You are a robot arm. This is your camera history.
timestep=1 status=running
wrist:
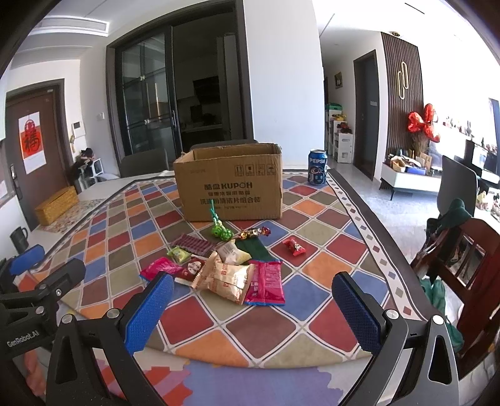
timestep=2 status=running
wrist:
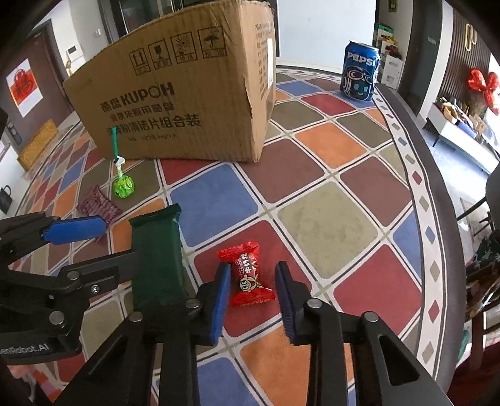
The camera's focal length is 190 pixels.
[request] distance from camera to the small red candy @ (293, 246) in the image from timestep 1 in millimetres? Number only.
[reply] 331
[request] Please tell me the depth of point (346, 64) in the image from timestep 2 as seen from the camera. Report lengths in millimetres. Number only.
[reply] 216
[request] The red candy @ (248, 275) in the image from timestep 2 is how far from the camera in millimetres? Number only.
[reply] 116
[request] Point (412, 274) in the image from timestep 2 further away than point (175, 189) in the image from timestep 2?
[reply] No.
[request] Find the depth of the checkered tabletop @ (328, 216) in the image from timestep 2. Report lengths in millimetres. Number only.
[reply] 150
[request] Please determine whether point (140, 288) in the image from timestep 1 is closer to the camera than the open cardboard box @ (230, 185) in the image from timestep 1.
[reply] Yes.
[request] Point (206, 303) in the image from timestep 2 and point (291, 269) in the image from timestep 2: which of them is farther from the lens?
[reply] point (291, 269) in the image from timestep 2
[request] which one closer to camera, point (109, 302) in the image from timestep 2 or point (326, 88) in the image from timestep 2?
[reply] point (109, 302) in the image from timestep 2
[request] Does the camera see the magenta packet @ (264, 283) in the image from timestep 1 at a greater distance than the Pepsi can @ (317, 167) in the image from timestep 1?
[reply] No.
